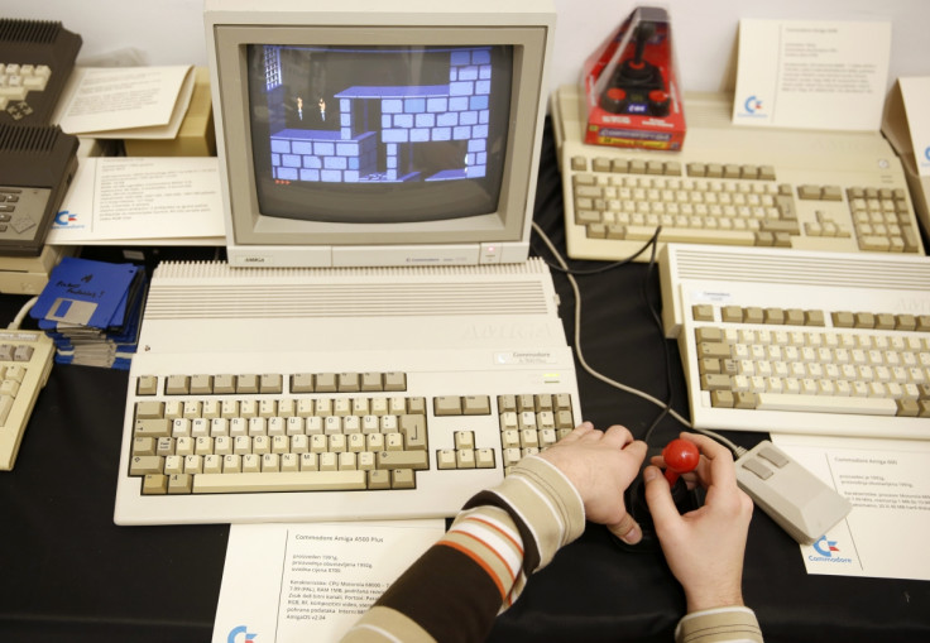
> Next, the distance between the information card seen at (811, 75) and the beige keyboard seen at (322, 433).
(A) 0.79 meters (B) 2.05 meters (C) 1.27 meters
A
> What depth would a depth sensor at the camera report for the red product box?
(A) 0.71 meters (B) 1.46 meters
B
> Estimate, in the real 3D scene, the distance from the computer keyboard seen at (338, 389) to the red product box seen at (634, 86).
(A) 2.10 meters (B) 0.56 meters (C) 0.29 meters (D) 1.08 meters
B
> Estimate the distance between the camera and the beige keyboard seen at (322, 433).
(A) 3.51 meters (B) 6.05 meters (C) 1.18 meters (D) 2.04 meters
C
> Is the gap between the camera and the information card seen at (811, 75) smaller than 0.93 meters?
(A) Yes (B) No
B
